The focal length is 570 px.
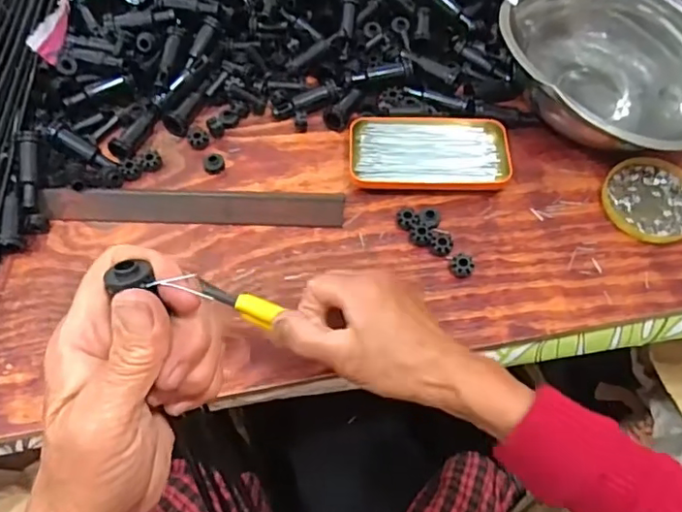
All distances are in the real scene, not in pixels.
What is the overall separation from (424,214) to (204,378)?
294mm

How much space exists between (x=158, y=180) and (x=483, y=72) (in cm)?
34.3

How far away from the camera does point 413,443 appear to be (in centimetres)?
65.8

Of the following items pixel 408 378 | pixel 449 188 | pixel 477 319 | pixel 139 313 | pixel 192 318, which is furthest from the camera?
pixel 449 188

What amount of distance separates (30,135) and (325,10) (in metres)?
0.310

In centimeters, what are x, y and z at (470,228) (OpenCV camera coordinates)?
(11.5, -2.5, 51.0)

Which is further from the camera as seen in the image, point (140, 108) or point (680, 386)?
point (680, 386)

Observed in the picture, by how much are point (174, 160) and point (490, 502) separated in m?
0.451

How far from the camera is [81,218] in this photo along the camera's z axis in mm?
503

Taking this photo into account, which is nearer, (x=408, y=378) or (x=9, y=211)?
(x=408, y=378)

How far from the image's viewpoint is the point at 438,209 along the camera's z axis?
51.2cm

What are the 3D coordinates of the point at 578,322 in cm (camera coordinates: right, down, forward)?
(19.5, 5.4, 46.9)

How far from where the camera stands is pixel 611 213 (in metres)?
0.515

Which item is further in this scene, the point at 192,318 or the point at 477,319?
the point at 477,319

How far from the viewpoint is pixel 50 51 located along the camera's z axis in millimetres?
540

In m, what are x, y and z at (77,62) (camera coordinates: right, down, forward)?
(-0.251, -0.185, 0.547)

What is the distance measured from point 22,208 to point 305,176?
244mm

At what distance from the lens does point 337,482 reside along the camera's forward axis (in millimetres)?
609

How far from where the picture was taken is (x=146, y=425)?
236mm

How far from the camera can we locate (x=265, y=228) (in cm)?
50.2

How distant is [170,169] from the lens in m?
0.535

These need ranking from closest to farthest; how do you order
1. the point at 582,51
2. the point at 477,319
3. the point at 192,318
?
1. the point at 192,318
2. the point at 477,319
3. the point at 582,51

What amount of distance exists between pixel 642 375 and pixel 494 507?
33.5cm
